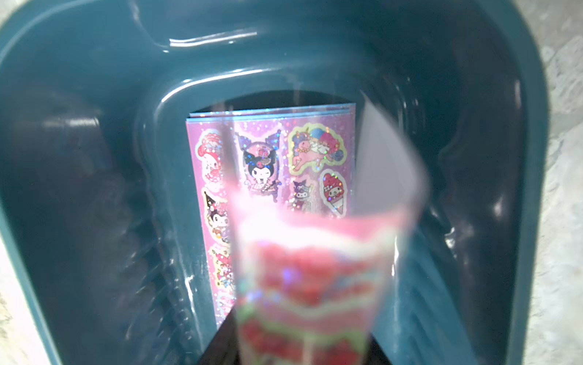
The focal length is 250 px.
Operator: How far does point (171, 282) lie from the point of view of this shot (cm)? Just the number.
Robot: 15.1
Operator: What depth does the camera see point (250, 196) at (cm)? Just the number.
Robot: 12.8
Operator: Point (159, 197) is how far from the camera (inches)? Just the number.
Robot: 5.3
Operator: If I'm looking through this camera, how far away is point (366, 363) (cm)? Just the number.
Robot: 6.7
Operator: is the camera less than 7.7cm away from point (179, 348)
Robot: Nope
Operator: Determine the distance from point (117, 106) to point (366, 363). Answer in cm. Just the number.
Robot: 13.1
